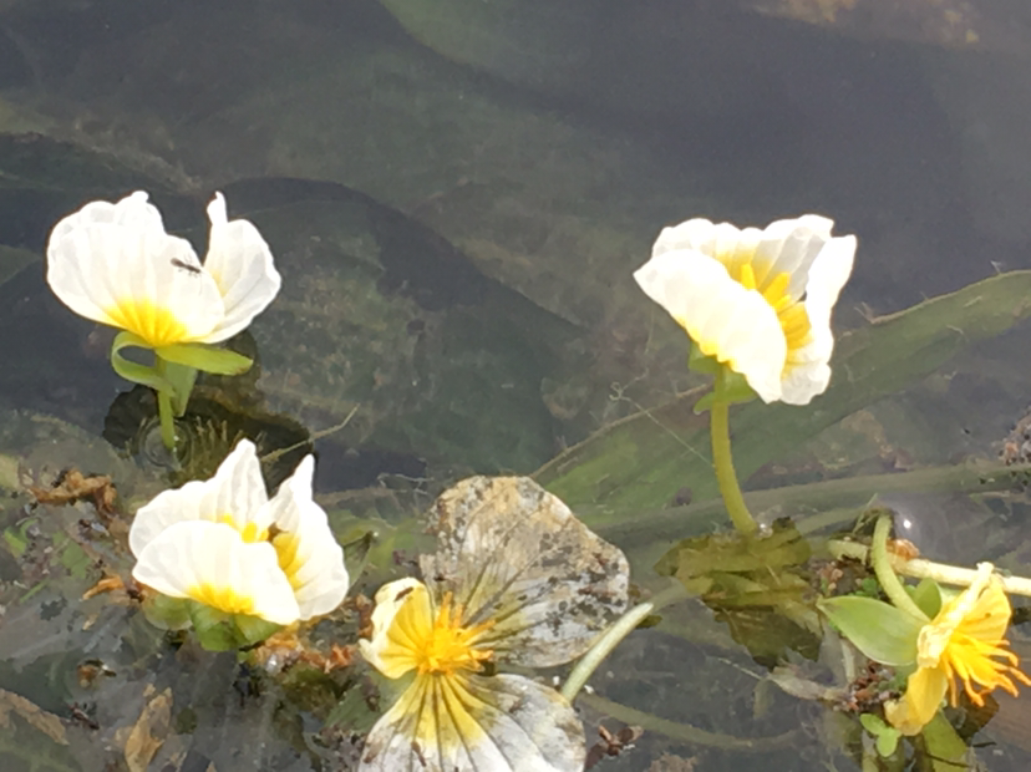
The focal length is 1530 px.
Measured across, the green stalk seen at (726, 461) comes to 0.4 centimetres.
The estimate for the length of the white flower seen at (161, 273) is 4.0 centimetres.
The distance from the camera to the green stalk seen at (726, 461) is 28.6 centimetres.
